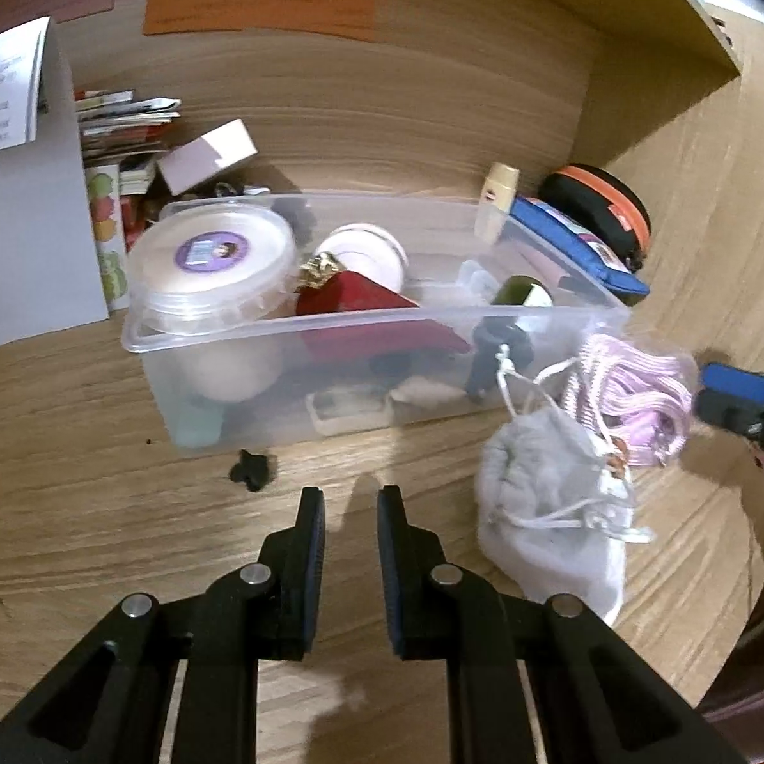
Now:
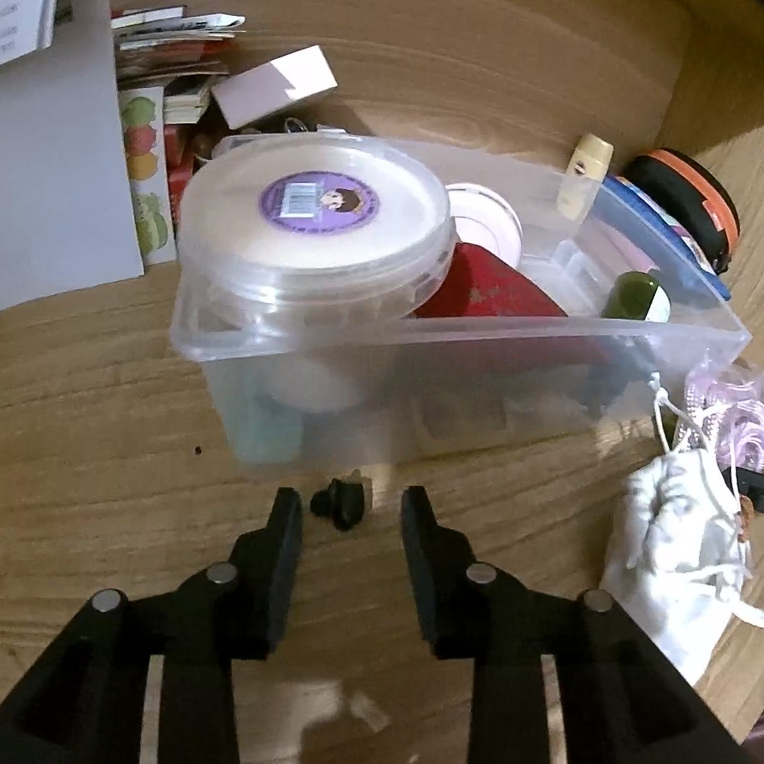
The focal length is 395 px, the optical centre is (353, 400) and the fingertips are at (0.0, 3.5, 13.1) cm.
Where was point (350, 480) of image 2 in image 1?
[256, 453]
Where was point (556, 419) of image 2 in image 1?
[437, 403]
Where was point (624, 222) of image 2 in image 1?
[524, 237]
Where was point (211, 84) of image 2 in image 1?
[156, 159]
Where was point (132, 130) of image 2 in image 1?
[96, 201]
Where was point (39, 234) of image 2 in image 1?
[24, 285]
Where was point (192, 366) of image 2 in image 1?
[143, 380]
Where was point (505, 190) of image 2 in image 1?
[398, 225]
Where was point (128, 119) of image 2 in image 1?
[92, 191]
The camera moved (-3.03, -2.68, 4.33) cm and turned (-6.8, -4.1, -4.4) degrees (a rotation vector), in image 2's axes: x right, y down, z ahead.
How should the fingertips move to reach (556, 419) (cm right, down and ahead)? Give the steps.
Same point in image 1: (437, 403)
Lens distortion: too large to triangulate
Estimated depth ≈ 15.0 cm
Right of the camera ≈ 8.5 cm
Down from the camera ≈ 0.8 cm
Offset = (right, down, depth) − fingertips = (8.5, 0.8, 15.0) − (0.0, 3.5, 13.1) = (8.5, -2.7, 1.9) cm
Would closing now pinch that exact spot? no
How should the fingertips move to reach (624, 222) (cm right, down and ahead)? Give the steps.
Same point in image 1: (524, 237)
Lens distortion: too large to triangulate
Estimated depth ≈ 20.0 cm
Right of the camera ≈ 18.3 cm
Down from the camera ≈ -12.0 cm
Offset = (right, down, depth) − fingertips = (18.3, -12.0, 20.0) − (0.0, 3.5, 13.1) = (18.3, -15.5, 6.9) cm
Would closing now pinch that exact spot? no
